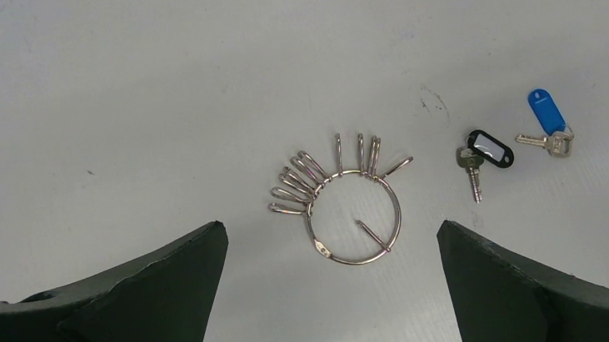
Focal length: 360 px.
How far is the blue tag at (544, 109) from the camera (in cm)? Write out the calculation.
Actual size ≈ 4.4 cm
Endpoints: (534, 91), (557, 130)
Apparent size = √((557 − 534)² + (130 − 91)²) = 45 px
Distance from the camera = focal length × actual size / apparent size = 360 × 4.4 / 45 = 35.2 cm
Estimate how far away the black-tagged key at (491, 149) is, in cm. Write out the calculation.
Actual size ≈ 4.8 cm
Endpoints: (469, 136), (512, 162)
Apparent size = √((512 − 469)² + (162 − 136)²) = 50 px
Distance from the camera = focal length × actual size / apparent size = 360 × 4.8 / 50 = 34.6 cm
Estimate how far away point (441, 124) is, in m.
0.33
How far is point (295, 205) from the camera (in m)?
0.32
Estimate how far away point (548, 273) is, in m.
0.09
